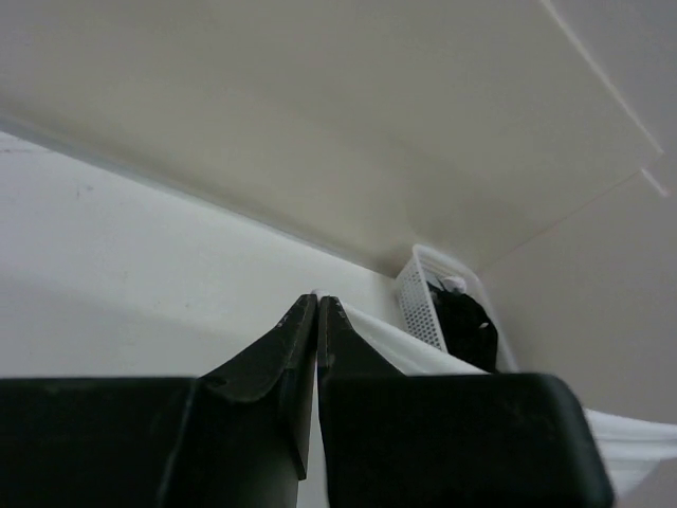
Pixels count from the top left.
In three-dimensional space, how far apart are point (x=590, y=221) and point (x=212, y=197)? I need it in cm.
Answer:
~75.5 centimetres
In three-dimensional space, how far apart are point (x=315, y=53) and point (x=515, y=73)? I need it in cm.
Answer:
~29.3 centimetres
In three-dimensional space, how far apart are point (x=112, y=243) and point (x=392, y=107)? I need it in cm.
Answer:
~44.9 centimetres
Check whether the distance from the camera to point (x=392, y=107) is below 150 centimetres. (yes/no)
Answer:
yes
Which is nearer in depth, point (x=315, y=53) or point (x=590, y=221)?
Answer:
Point (x=315, y=53) sits closer.
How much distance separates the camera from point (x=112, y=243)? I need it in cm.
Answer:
Looks like 56.4 centimetres.
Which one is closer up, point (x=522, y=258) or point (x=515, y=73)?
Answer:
It's point (x=515, y=73).
